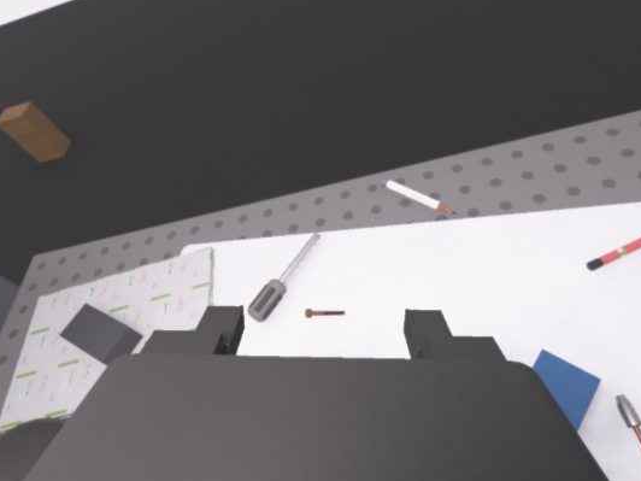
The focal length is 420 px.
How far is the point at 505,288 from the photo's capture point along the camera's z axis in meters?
0.38

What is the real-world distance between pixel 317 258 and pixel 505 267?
0.610 feet

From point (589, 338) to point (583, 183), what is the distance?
16.2 centimetres

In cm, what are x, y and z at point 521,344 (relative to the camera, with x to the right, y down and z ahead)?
(16.5, 8.5, 34.8)

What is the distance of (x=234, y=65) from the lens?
2.62 meters

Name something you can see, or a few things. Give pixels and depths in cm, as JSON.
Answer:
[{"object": "screwdriver", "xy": [277, 287], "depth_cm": 42.4}, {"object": "block", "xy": [568, 385], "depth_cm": 28.7}, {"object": "bolt", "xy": [311, 312], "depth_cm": 41.1}, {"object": "book", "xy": [123, 297], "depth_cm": 48.9}, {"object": "plug", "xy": [631, 420], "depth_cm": 29.1}, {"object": "pencil", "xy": [415, 195], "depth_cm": 45.4}]

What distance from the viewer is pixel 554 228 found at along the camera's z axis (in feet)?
1.30

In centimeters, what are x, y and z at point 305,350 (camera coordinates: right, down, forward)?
(-1.4, 10.2, 39.9)

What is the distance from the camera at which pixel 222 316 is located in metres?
0.15

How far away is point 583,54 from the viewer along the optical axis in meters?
1.82

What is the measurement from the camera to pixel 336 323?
1.329ft

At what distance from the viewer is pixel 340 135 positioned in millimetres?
1968

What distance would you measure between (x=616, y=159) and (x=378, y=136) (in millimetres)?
1522

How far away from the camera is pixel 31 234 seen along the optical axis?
2.20 metres

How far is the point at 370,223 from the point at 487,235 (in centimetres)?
12.0
